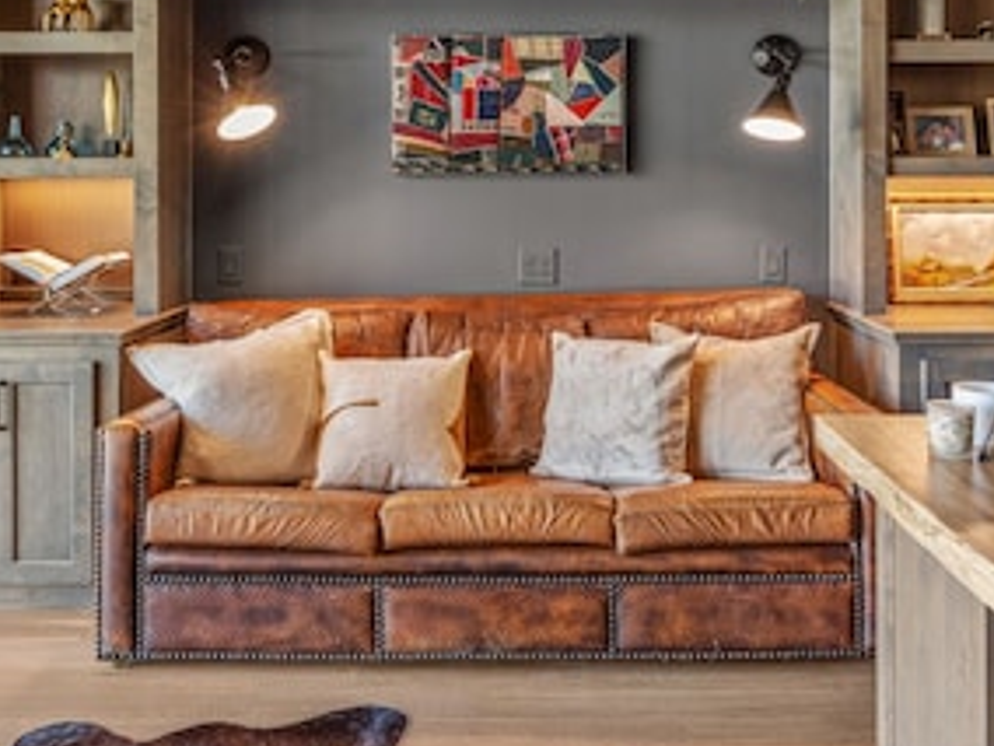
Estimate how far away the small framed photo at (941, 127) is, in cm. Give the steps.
Edges: (905, 130), (977, 130)
Physical size ≈ 24.2 cm
Size in pixels = 977 - 905 = 72 px
Focal length ≈ 1220 px
Distance = focal length × physical size / size in pixels = 1220 × 24.2 / 72 = 410.1 cm
